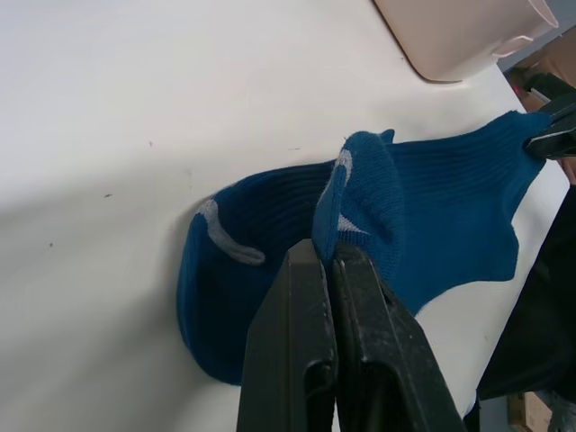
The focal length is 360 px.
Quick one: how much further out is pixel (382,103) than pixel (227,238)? Just about 6.8 inches.
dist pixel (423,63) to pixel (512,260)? Roughly 8.4 inches in a straight line.
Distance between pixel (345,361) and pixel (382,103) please Looks like 10.8 inches.
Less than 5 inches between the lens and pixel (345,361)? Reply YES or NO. YES
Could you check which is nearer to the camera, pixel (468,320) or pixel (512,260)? Pixel (512,260), by the look of it.
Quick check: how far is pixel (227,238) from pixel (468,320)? That's roughly 7.7 inches.
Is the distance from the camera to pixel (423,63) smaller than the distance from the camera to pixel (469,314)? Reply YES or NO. NO
